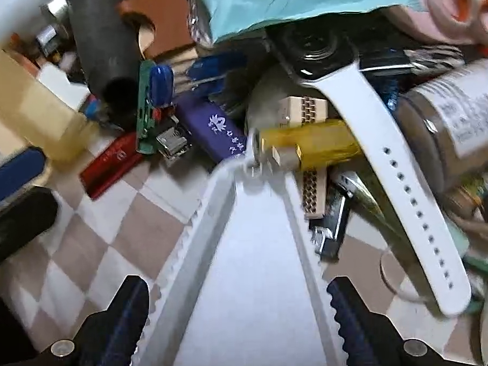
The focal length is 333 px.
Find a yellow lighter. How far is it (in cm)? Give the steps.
Position in the image: (310, 147)
Edge pixels: (304, 124), (310, 169)
Apparent span = √((310 - 304)² + (169 - 124)²) = 45 px
Actual span ≈ 2.1 cm
Depth = focal length · actual span / apparent span = 333 · 2.1 / 45 = 15.5 cm
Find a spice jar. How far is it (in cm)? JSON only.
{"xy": [483, 101], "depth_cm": 11.0}
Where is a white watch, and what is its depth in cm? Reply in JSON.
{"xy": [385, 150], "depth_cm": 14.2}
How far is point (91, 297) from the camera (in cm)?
19.4
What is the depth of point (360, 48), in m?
0.160
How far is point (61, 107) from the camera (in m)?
0.195
